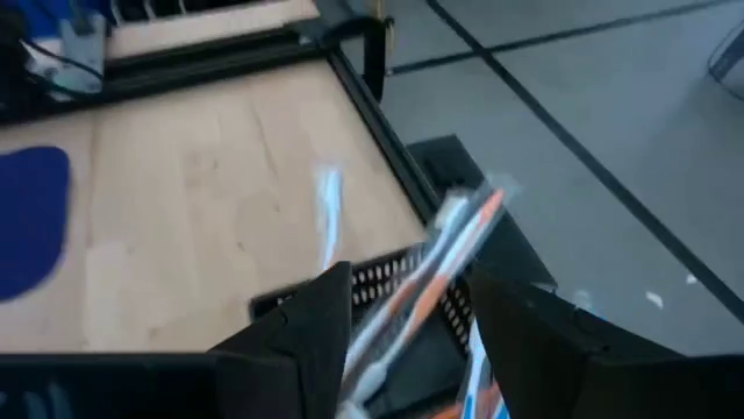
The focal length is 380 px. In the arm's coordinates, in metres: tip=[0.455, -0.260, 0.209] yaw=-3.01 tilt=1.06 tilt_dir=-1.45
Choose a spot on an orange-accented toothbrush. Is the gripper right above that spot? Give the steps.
Orange-accented toothbrush: at (448, 262)
Where the gripper would land: below the picture
Offset right in the picture ≈ 0.045 m
Offset up in the picture ≈ 0.092 m
Picture right, in the arm's axes = (cos(yaw), sin(yaw)) = (cos(-3.01), sin(-3.01)) = (-0.991, -0.131)
Picture up, in the arm's axes = (-sin(yaw), cos(yaw)) = (0.131, -0.991)
Move = offset right × picture right + offset up × picture up = 0.045 × (-0.991, -0.131) + 0.092 × (0.131, -0.991) = (-0.033, -0.097) m
Goal = tip + move = (0.455, -0.260) + (-0.033, -0.097) = (0.422, -0.357) m
Length of the move = √((-0.033)² + (-0.097)²) = 0.102 m
Lined up (within 0.02 m)? 0.102 ≥ 0.02, so no
